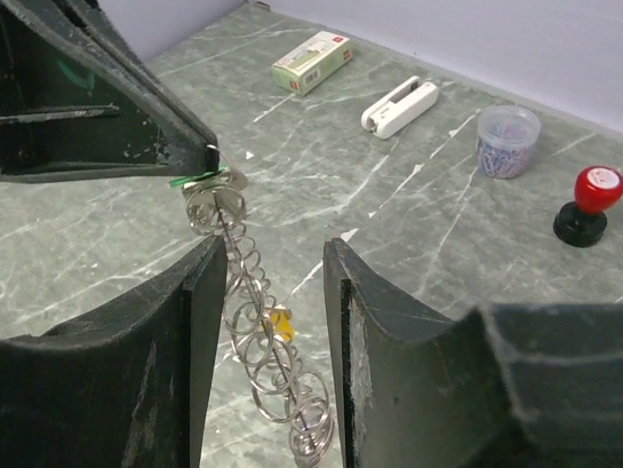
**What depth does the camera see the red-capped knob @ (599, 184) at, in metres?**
Relative to the camera, the red-capped knob @ (599, 184) sits at a depth of 0.372 m.

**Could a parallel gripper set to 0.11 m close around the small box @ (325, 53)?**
yes

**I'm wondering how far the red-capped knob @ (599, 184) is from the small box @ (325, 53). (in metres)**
The segment joining the small box @ (325, 53) and the red-capped knob @ (599, 184) has a length of 0.386 m.

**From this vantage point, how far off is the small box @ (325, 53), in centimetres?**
Relative to the camera, the small box @ (325, 53) sits at a depth of 63.5 cm.

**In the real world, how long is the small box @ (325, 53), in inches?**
The object referred to as the small box @ (325, 53) is roughly 4.7 in long.

